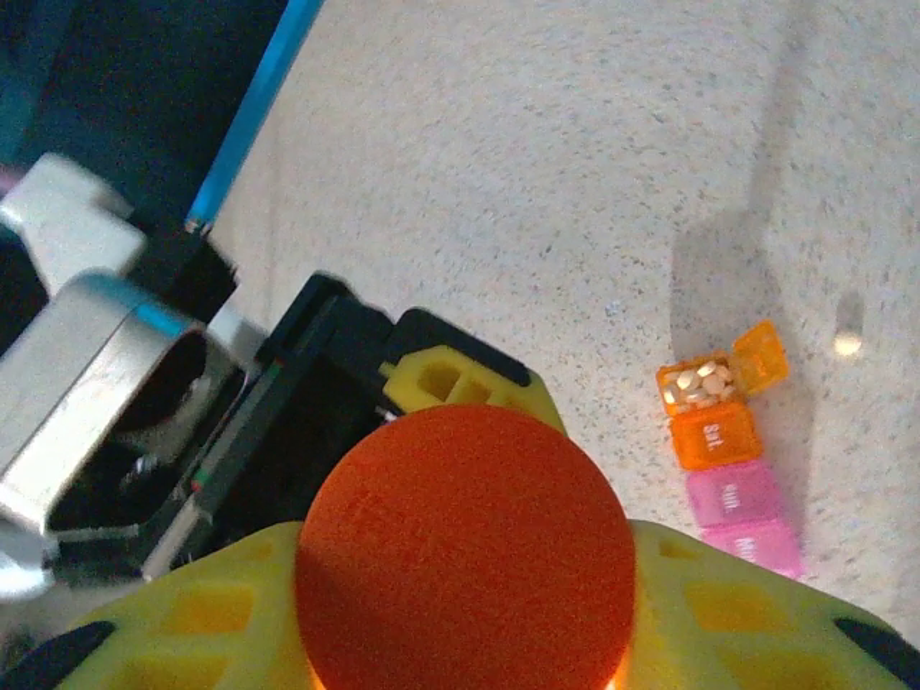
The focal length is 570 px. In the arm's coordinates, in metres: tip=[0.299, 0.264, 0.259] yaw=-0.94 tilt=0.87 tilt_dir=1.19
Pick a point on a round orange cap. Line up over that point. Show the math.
Round orange cap: at (467, 546)
Where the gripper would land: (709, 512)
Error right in the picture ≈ 0.011 m (measured parallel to the ground, though from here the point appears left of the landing spot)
Error up in the picture ≈ 0.005 m (measured parallel to the ground, though from here the point appears below the landing spot)
Picture right, in the arm's axes = (cos(yaw), sin(yaw)) = (cos(-0.94), sin(-0.94)) = (0.590, -0.808)
Picture up, in the arm's axes = (-sin(yaw), cos(yaw)) = (0.808, 0.590)
Move = error right * picture right + error up * picture up = 0.011 * (0.590, -0.808) + 0.005 * (0.808, 0.590) = (0.011, -0.006) m
Goal = tip + move = (0.299, 0.264) + (0.011, -0.006) = (0.310, 0.258) m
Length of the move = sqrt(0.011^2 + (-0.006)^2) = 0.013 m
Lined up before the move (within 0.02 m)? 0.013 < 0.02, so yes
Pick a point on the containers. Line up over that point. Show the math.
Containers: at (726, 460)
Where the gripper would land: (709, 512)
Error right in the picture ≈ 0.010 m
Error up in the picture ≈ 0.025 m
Picture right, in the arm's axes = (cos(yaw), sin(yaw)) = (cos(-0.94), sin(-0.94)) = (0.590, -0.808)
Picture up, in the arm's axes = (-sin(yaw), cos(yaw)) = (0.808, 0.590)
Move = error right * picture right + error up * picture up = 0.010 * (0.590, -0.808) + 0.025 * (0.808, 0.590) = (0.026, 0.007) m
Goal = tip + move = (0.299, 0.264) + (0.026, 0.007) = (0.325, 0.271) m
Length of the move = sqrt(0.026^2 + 0.007^2) = 0.027 m
Lined up before the move (within 0.02 m)? 0.027 >= 0.02, so no
